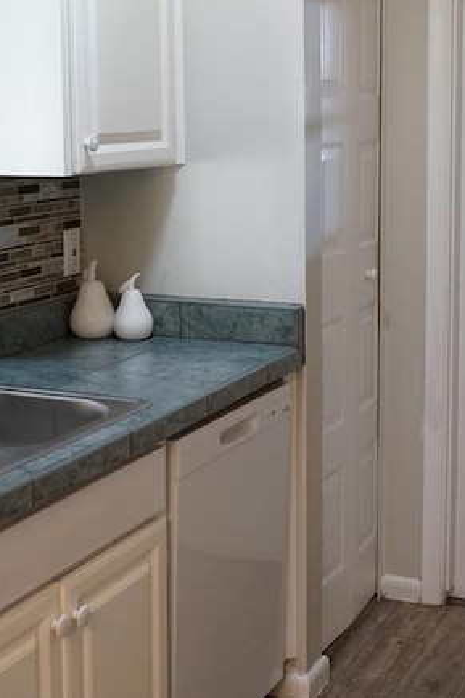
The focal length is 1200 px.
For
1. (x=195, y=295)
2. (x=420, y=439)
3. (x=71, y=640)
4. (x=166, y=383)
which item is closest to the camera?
(x=71, y=640)

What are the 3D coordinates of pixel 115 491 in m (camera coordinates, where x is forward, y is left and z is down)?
(2.23, 0.22, 0.26)

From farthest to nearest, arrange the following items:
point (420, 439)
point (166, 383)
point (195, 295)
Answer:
point (420, 439)
point (195, 295)
point (166, 383)

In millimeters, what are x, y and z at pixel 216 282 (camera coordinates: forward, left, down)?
(3022, 41, -169)

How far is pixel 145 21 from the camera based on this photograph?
109 inches

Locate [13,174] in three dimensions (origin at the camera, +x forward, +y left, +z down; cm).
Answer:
(259, 48, -38)

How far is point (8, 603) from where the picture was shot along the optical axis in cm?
197

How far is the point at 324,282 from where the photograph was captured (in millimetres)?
3150

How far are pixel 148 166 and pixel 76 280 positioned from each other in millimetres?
471

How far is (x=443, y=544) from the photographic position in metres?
3.64

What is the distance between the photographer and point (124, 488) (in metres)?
2.26

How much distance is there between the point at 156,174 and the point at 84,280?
0.34 metres

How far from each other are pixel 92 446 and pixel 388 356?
1637 millimetres

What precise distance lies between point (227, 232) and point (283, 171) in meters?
0.22

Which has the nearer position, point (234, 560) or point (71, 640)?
point (71, 640)

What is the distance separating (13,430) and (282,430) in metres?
0.68

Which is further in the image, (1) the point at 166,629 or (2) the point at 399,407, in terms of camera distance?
(2) the point at 399,407

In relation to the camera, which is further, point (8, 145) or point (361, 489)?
point (361, 489)

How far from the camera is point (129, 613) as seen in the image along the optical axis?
2321 mm

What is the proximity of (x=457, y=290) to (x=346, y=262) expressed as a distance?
0.43 metres

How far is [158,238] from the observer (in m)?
3.08

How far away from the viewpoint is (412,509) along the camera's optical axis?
365 cm

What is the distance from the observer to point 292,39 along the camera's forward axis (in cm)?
282
